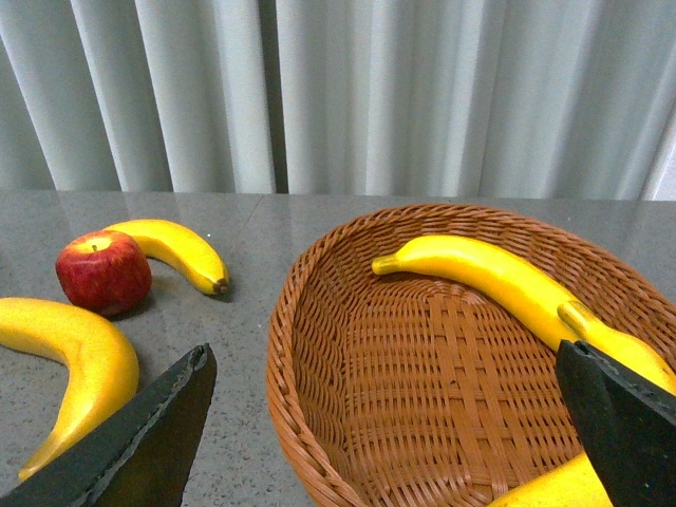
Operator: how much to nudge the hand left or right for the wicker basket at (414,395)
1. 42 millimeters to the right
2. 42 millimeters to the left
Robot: 1. 42 millimeters to the right
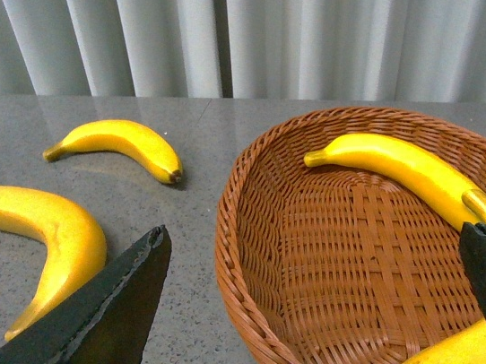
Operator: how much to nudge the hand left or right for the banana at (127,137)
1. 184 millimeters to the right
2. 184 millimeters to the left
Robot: 2. 184 millimeters to the left
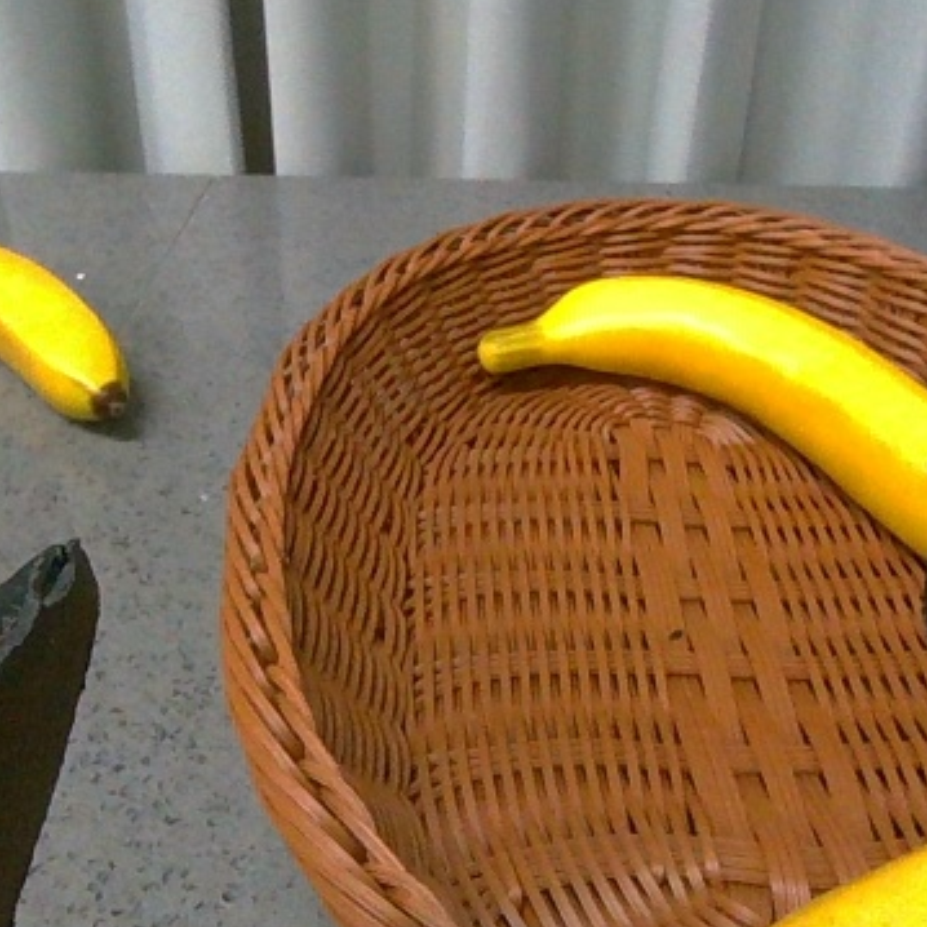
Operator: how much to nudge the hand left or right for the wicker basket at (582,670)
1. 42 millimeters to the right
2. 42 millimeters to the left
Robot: 1. 42 millimeters to the right
